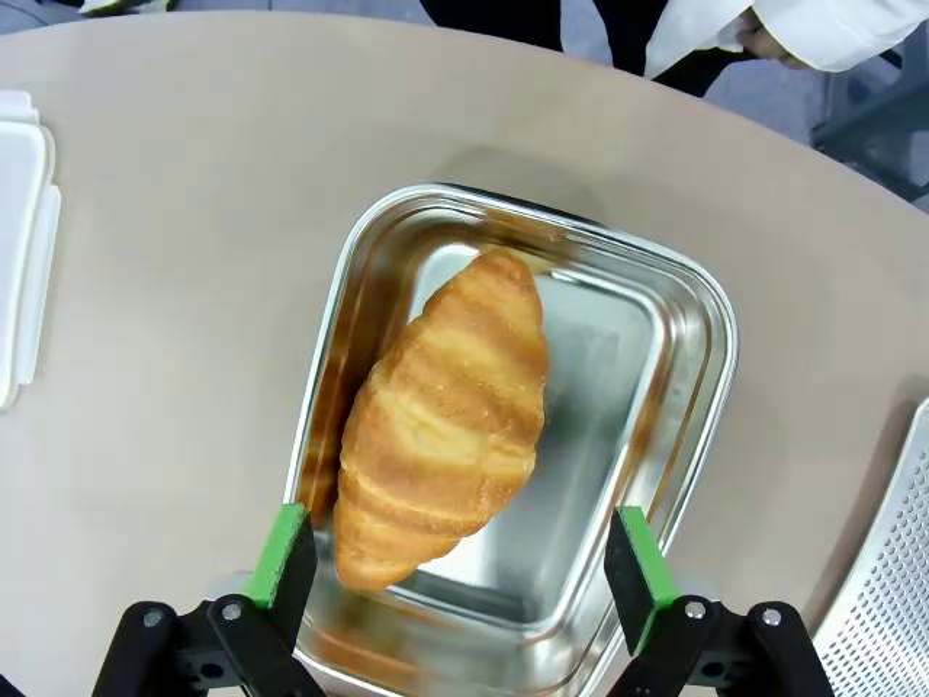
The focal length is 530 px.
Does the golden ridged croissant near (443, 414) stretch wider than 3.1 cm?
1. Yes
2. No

1. Yes

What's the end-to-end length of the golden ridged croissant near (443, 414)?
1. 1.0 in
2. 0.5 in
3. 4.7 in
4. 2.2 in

3. 4.7 in

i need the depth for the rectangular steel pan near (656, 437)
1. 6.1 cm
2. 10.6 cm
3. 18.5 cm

3. 18.5 cm

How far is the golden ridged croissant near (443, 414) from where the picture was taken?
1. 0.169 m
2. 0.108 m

1. 0.169 m

